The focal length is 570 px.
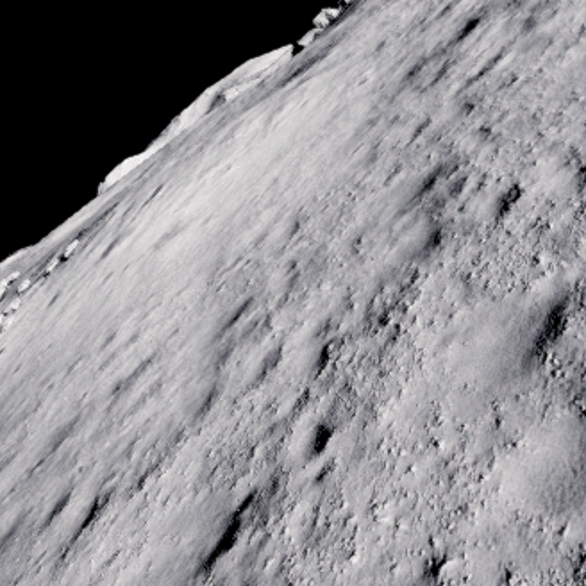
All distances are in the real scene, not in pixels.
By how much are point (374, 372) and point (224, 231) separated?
744 centimetres

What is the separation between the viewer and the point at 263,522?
660 centimetres

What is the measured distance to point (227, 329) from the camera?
10248 millimetres

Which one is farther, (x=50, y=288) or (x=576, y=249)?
(x=50, y=288)

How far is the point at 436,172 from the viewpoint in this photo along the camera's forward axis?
949 cm

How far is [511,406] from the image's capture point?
546 centimetres

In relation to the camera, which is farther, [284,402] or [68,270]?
[68,270]

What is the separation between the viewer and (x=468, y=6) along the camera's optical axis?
15.9 meters

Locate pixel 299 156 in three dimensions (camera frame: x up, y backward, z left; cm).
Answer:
(355, -1425, -15)

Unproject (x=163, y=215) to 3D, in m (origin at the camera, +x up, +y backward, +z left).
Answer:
(2.35, -16.55, 3.79)

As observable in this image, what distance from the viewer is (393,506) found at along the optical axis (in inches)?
221

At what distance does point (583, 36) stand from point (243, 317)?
313 inches

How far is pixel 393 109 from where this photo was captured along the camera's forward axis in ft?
42.2

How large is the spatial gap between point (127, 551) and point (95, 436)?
125 inches

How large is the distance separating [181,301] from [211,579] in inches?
261

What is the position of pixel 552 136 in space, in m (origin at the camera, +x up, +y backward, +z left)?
(2.31, -8.04, -3.80)

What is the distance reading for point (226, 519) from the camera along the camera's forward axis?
703 cm

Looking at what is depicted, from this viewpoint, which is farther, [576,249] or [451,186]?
[451,186]

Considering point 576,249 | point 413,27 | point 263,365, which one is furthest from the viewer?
point 413,27

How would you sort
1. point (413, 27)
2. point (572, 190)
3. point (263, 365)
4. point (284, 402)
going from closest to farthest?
1. point (572, 190)
2. point (284, 402)
3. point (263, 365)
4. point (413, 27)

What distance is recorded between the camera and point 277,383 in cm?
823

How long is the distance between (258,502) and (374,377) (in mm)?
1874

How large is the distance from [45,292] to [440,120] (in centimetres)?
1373
